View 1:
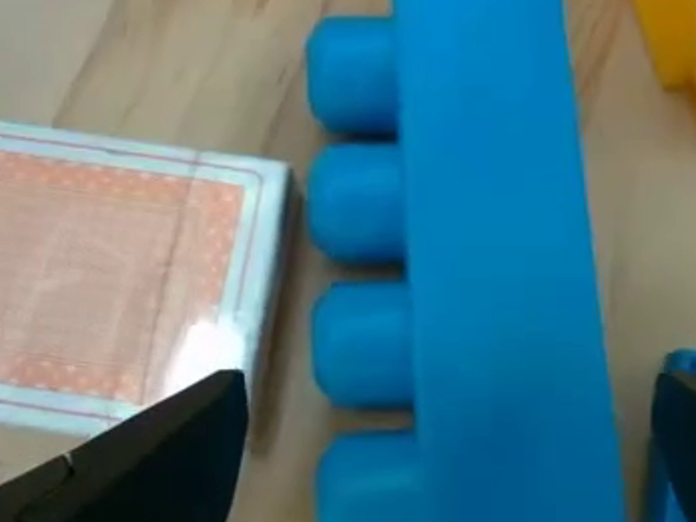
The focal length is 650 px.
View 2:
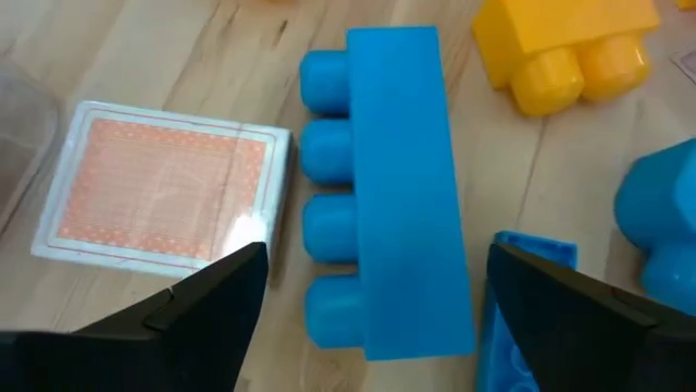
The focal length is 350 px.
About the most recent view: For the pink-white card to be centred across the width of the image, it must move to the right.
